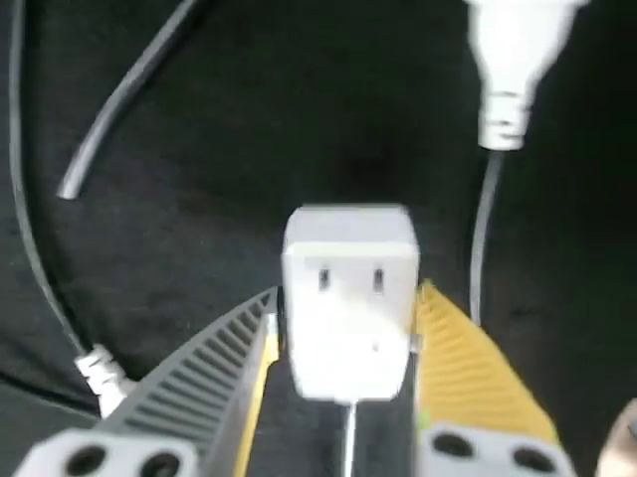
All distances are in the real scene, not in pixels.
d(the spot at column 528, row 298, the spot at column 494, row 85) = 0.070 meters.
the spot at column 131, row 85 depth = 0.123 meters.
the spot at column 131, row 155 camera depth = 0.132 meters.
3D distance between the spot at column 131, row 85 and the spot at column 85, row 280 = 0.066 meters.
